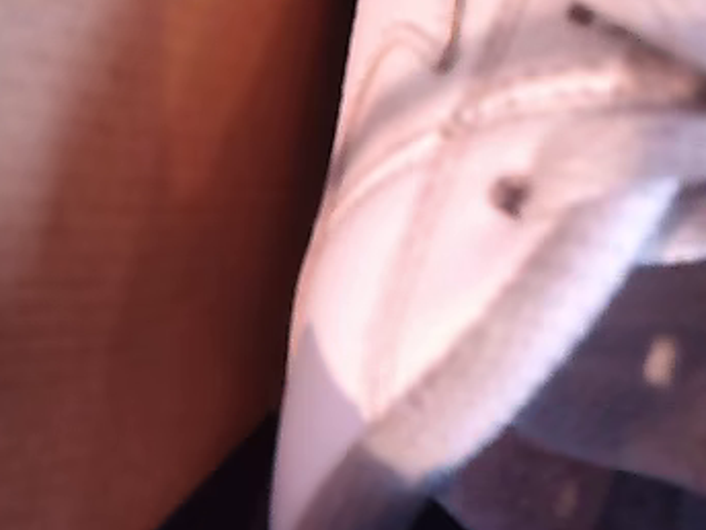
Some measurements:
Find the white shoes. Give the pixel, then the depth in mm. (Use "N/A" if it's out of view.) [548, 97], 86 mm
